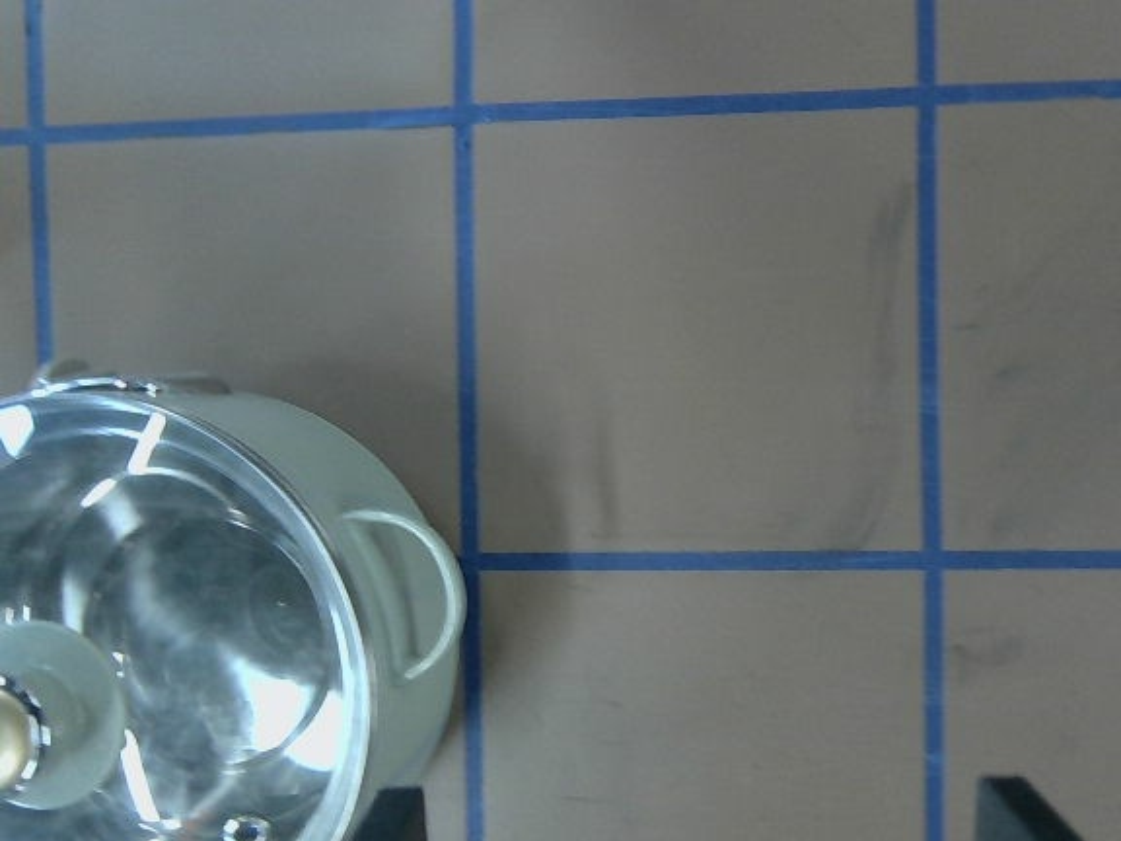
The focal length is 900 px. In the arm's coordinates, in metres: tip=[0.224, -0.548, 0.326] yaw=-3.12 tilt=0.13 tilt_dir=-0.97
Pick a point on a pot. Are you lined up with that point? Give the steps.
Pot: pixel (230, 598)
Going straight down, the gripper lands at: (695, 585)
Gap right in the image ≈ -0.236 m
Gap up in the image ≈ -0.002 m
Image right, in the arm's axes = (cos(yaw), sin(yaw)) = (cos(-3.12), sin(-3.12)) = (-1.000, -0.022)
Image up, in the arm's axes = (-sin(yaw), cos(yaw)) = (0.022, -1.000)
Move = gap right × image right + gap up × image up = -0.236 × (-1.000, -0.022) + (-0.002) × (0.022, -1.000) = (0.236, 0.007) m
New position = tip + move = (0.224, -0.548) + (0.236, 0.007) = (0.460, -0.541) m
Length of the move = √(0.236² + 0.007²) = 0.236 m
Lined up (within 0.02 m)? 0.236 ≥ 0.02, so no
